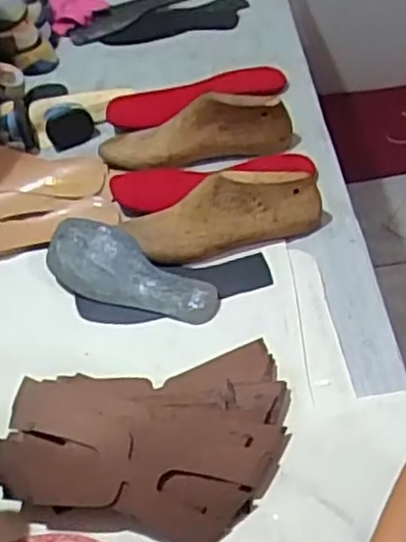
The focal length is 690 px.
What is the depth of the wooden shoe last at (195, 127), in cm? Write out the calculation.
Edges: (98, 148), (291, 120)
Physical span ≈ 24.7 cm
Span in the image = √((291 - 98)² + (148 - 120)²) = 195 px
Distance = focal length × physical span / span in the image = 690 × 24.7 / 195 = 87.4 cm
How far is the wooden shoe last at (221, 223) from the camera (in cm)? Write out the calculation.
Edges: (121, 227), (316, 177)
Physical span ≈ 22.3 cm
Span in the image = √((316 - 121)² + (227 - 177)²) = 201 px
Distance = focal length × physical span / span in the image = 690 × 22.3 / 201 = 76.6 cm
